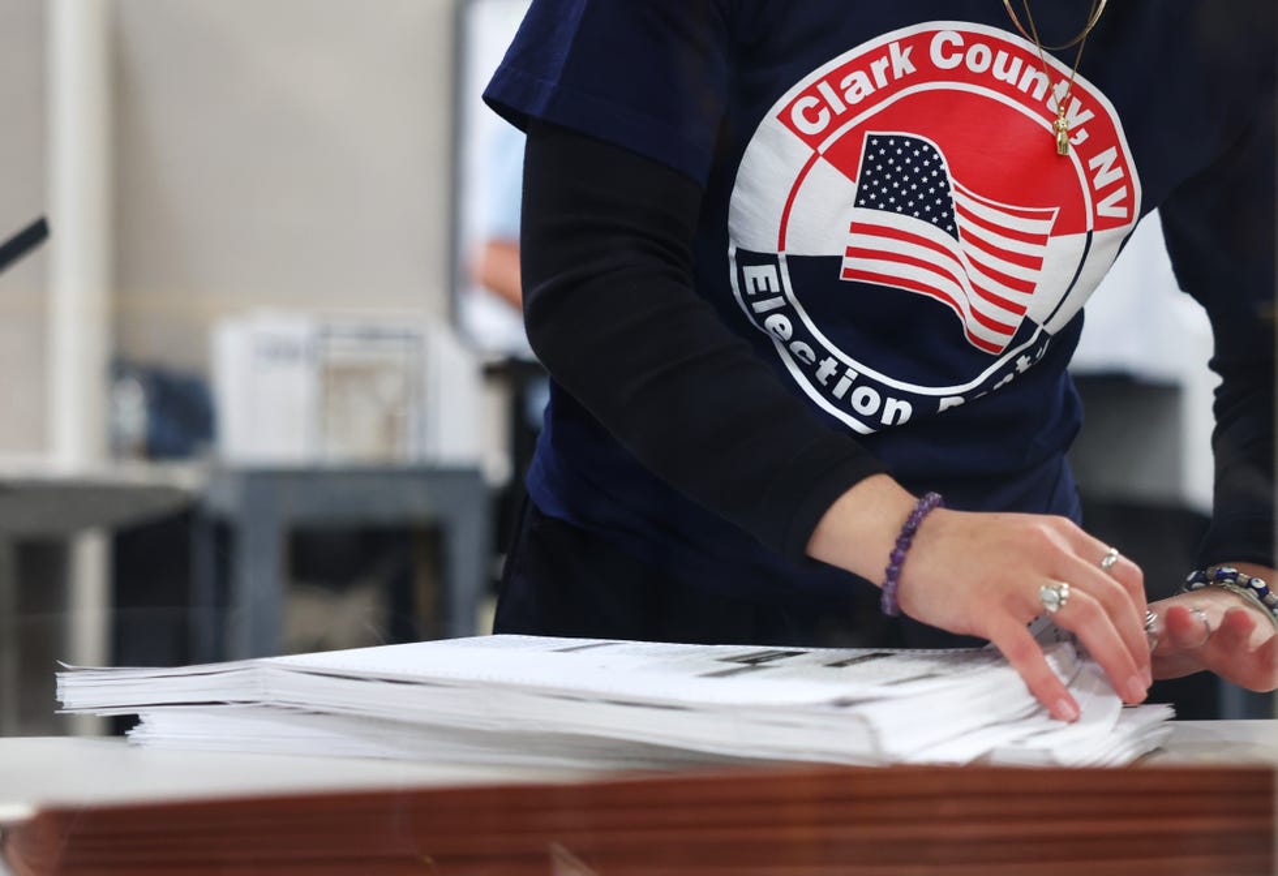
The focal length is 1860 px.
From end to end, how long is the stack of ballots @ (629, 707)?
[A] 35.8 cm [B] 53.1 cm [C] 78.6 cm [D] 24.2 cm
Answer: B
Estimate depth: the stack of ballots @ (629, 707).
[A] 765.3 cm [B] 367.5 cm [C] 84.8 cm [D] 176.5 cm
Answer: C
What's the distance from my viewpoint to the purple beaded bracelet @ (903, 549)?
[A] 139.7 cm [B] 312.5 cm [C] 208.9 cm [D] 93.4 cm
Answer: D
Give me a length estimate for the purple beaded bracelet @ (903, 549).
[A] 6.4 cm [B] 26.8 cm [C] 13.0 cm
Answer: A
